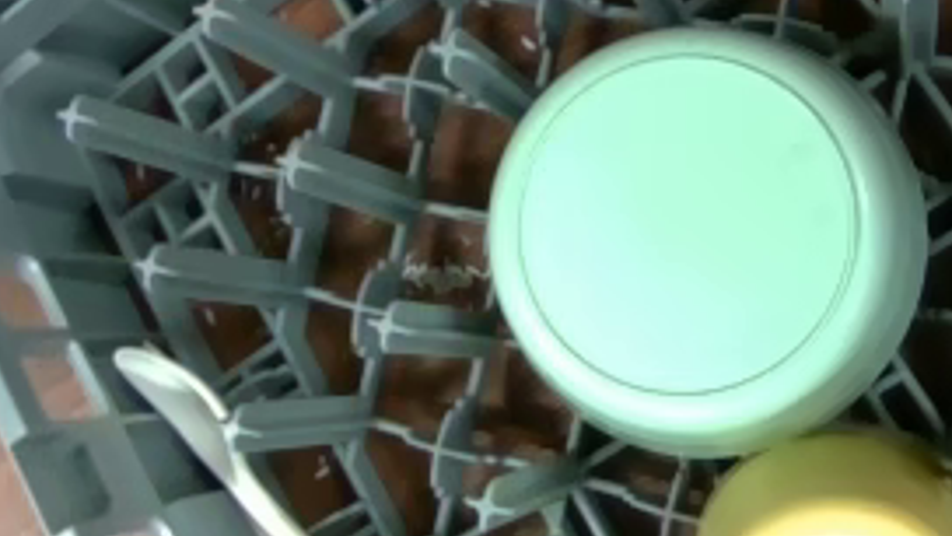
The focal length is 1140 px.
[INFO] distant one of the pale green bowl located at <708, 197>, the white spoon located at <173, 390>: the white spoon
[INFO] the pale green bowl located at <708, 197> aperture needed: 10.7 centimeters
[INFO] dist the pale green bowl located at <708, 197> to the white spoon located at <173, 390>: 18.7 centimeters
